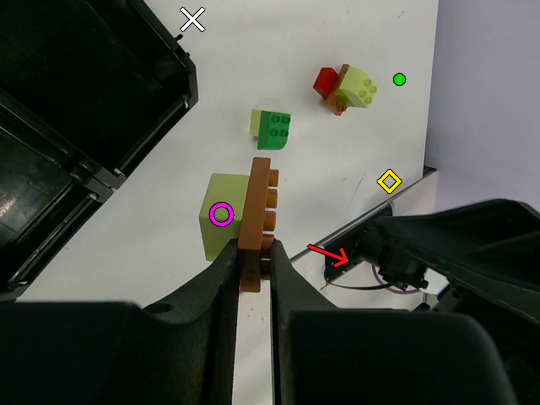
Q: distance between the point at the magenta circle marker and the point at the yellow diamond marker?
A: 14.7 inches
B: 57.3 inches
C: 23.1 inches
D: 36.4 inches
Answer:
C
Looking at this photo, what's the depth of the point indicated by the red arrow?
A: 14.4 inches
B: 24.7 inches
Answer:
B
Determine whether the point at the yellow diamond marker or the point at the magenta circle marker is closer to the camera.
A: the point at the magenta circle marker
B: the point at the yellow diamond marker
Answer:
A
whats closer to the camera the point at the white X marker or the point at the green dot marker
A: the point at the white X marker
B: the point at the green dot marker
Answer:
A
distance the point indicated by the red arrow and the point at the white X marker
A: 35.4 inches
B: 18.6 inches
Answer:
B
